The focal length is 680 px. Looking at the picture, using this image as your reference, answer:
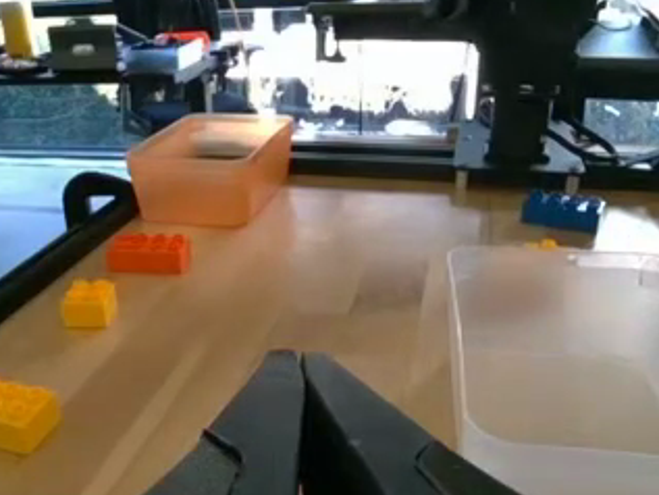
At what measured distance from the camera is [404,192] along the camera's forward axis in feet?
2.43

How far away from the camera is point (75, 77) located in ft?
6.29

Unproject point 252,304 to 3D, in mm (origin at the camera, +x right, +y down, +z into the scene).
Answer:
(-58, 42, 494)

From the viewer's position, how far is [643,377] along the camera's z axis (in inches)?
16.12

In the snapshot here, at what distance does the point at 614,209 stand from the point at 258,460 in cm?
68.1

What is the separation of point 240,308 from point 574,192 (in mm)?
402

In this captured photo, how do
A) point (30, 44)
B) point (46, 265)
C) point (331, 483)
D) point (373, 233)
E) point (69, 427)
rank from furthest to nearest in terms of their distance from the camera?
point (30, 44) > point (373, 233) > point (46, 265) > point (69, 427) > point (331, 483)

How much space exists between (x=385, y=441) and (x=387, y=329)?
390 mm

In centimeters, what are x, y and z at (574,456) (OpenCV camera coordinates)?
(8.9, 7.7, 25.9)

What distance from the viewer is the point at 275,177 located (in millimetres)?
739

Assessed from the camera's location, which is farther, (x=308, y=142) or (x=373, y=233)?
(x=308, y=142)

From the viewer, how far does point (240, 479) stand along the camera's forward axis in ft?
0.21

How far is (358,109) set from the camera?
2468 millimetres

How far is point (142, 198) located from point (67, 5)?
2.44 m

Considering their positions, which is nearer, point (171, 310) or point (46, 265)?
point (171, 310)

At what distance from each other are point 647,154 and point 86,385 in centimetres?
63.6

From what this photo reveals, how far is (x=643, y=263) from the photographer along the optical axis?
41.6cm

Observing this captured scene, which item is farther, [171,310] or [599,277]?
[171,310]

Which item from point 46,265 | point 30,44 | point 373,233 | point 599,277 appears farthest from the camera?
point 30,44

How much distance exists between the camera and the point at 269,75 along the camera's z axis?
254.3 centimetres

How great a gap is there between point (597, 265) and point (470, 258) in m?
0.07

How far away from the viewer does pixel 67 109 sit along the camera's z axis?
2998 mm

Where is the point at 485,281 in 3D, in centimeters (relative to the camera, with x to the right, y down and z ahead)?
(9.4, 2.2, 43.3)
